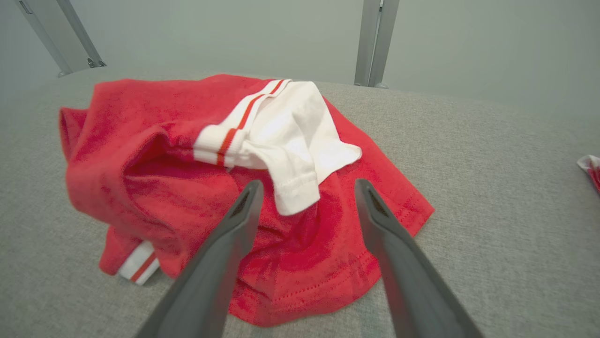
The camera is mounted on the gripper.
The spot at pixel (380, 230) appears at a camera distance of 8.1 centimetres.
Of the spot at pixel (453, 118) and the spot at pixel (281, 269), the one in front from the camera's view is the spot at pixel (281, 269).
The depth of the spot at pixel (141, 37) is 66.6 centimetres.
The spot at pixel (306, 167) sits 13.0 centimetres from the camera.
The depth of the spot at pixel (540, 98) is 46.6 centimetres.
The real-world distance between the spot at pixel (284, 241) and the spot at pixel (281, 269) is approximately 1.5 centimetres.
